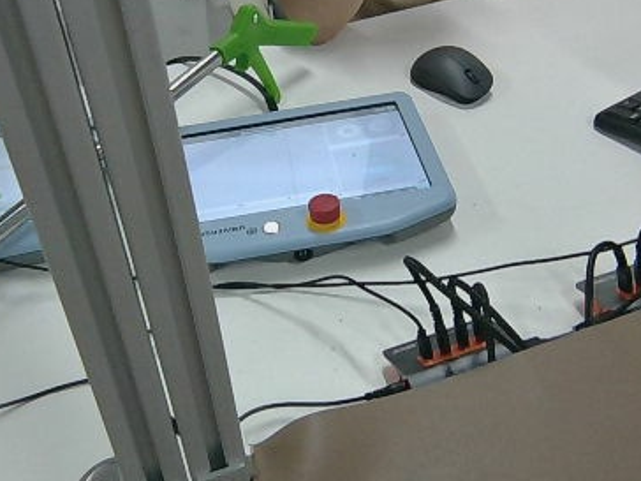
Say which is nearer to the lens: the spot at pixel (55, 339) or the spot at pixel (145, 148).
The spot at pixel (145, 148)
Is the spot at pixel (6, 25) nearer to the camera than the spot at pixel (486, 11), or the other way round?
The spot at pixel (6, 25)
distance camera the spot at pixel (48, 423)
627 mm
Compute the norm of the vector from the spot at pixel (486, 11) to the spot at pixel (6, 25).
946 mm
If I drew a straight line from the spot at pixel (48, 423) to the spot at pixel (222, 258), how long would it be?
197 mm
